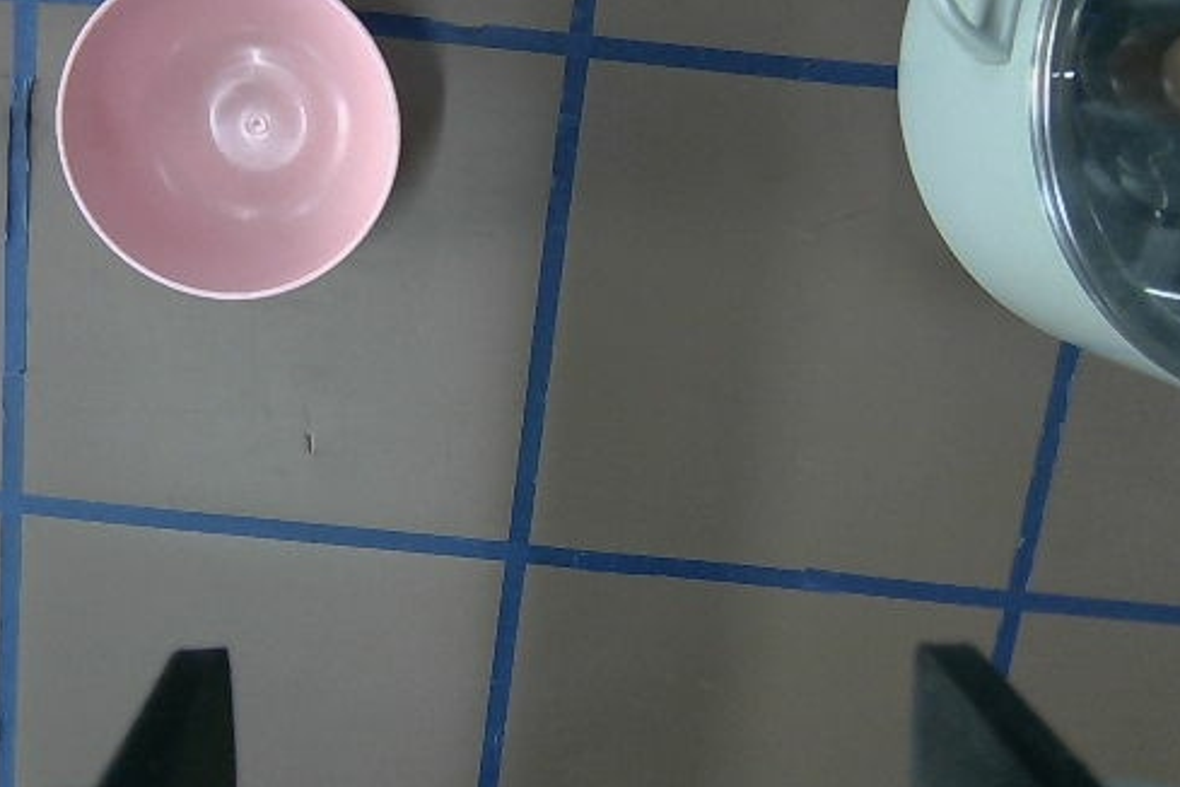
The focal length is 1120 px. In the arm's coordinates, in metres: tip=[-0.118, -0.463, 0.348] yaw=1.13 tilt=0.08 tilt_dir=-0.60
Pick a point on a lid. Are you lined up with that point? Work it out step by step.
Lid: pixel (1140, 56)
Going straight down, the gripper lands at: (517, 258)
Gap right in the picture ≈ 0.242 m
Gap up in the picture ≈ 0.087 m
Picture right, in the arm's axes = (cos(yaw), sin(yaw)) = (cos(1.13), sin(1.13)) = (0.427, 0.904)
Picture up, in the arm's axes = (-sin(yaw), cos(yaw)) = (-0.904, 0.427)
Move = gap right × picture right + gap up × picture up = 0.242 × (0.427, 0.904) + 0.087 × (-0.904, 0.427) = (0.025, 0.256) m
Goal = tip + move = (-0.118, -0.463) + (0.025, 0.256) = (-0.093, -0.207) m
Length of the move = √(0.025² + 0.256²) = 0.257 m
Lined up (within 0.02 m)? 0.257 ≥ 0.02, so no
